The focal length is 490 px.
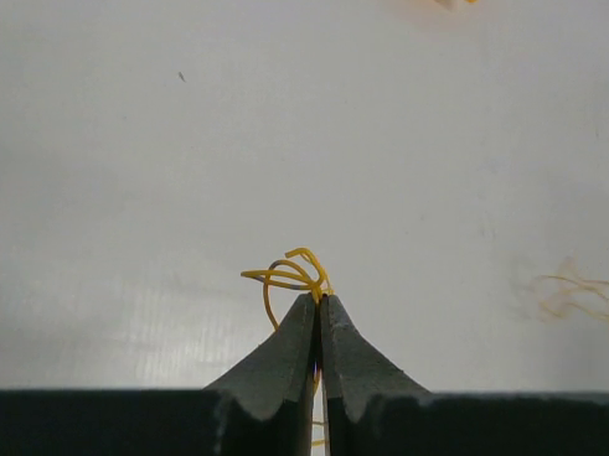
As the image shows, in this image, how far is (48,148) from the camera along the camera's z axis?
28.2cm

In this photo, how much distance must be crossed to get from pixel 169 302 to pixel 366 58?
0.26 metres

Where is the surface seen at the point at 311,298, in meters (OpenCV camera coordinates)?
(0.002, 0.020, 0.140)

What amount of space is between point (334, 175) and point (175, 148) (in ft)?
0.40

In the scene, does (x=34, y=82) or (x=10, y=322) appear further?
(x=34, y=82)

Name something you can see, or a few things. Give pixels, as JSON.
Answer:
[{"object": "thin yellow cable", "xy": [297, 268]}]

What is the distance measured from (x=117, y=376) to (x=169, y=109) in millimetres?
168

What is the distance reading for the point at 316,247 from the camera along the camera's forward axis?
36.0 centimetres

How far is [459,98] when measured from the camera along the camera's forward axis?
0.47m

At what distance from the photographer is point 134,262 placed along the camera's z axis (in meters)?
0.29

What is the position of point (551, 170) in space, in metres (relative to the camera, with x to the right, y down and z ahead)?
(0.275, -0.064, 0.532)

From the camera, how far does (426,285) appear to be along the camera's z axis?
1.342 feet

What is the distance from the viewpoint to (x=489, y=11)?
520 mm

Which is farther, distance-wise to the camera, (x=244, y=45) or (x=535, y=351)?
(x=535, y=351)

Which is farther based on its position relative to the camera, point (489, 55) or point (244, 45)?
point (489, 55)

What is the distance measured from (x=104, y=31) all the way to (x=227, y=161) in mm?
108

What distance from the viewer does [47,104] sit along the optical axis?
28.6cm

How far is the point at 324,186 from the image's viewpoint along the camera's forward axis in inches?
14.67
